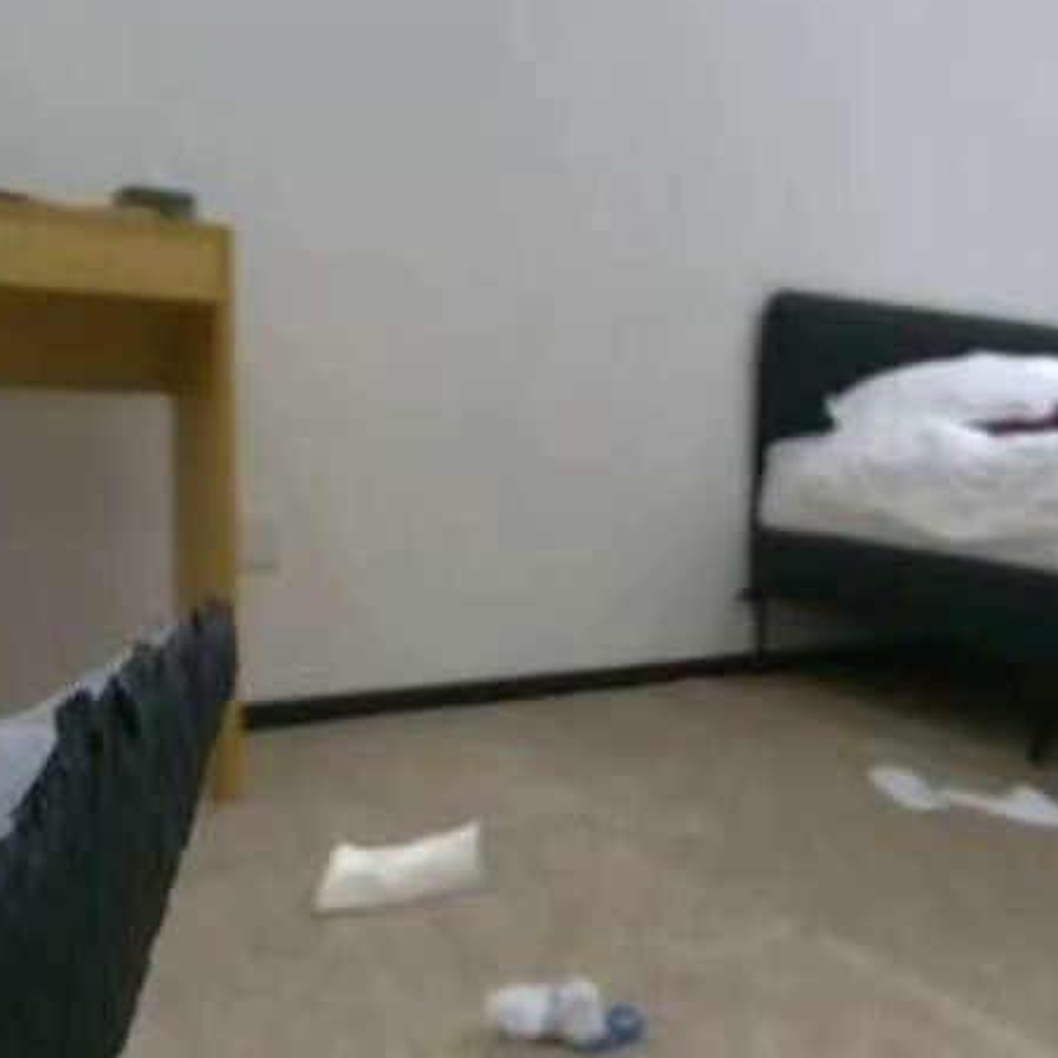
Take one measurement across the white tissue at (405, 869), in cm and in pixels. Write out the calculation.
Real size ≈ 24.1 cm
Edge pixels: (321, 883), (481, 857)
Apparent size = sqrt((481 - 321)^2 + (883 - 857)^2) = 162 px
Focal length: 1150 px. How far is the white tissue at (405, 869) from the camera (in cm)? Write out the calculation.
Depth = focal length * real size / apparent size = 1150 * 24.1 / 162 = 171.1 cm
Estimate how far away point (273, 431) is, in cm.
252.5
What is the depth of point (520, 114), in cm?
277.0
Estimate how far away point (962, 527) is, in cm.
266.0
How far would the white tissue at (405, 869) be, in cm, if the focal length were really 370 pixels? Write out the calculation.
Depth = focal length * real size / apparent size = 370 * 24.1 / 162 = 55.0 cm
